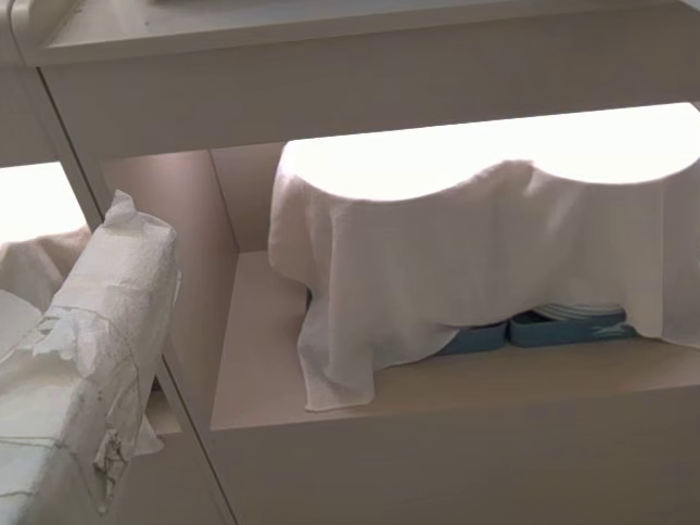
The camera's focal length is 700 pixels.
Q: is the cloth-covered dishes at 493,230 closer than 59 in to the camera
A: Yes.
Q: What depth does the camera see the spot at 424,353 at? Answer in inches. Round it.
A: About 35 in.
Q: For the log: distance between the spot at 544,114 and the cloth-covered dishes at 493,230? Answer in inches. Round it.
A: About 9 in.
